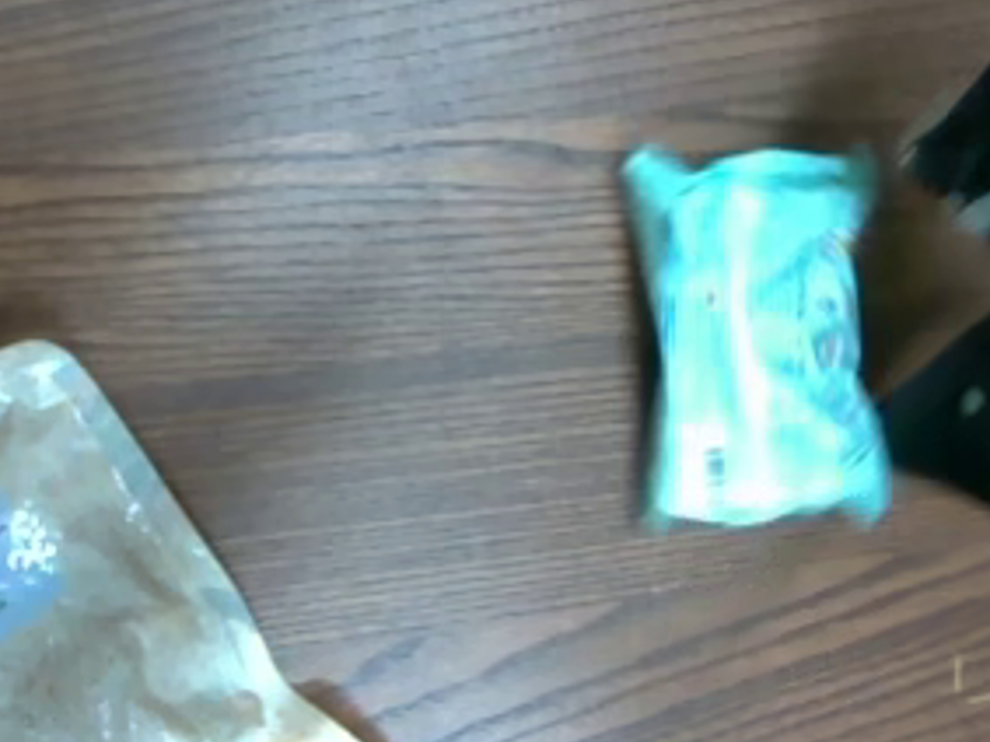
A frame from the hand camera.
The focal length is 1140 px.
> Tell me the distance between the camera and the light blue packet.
0.360m.
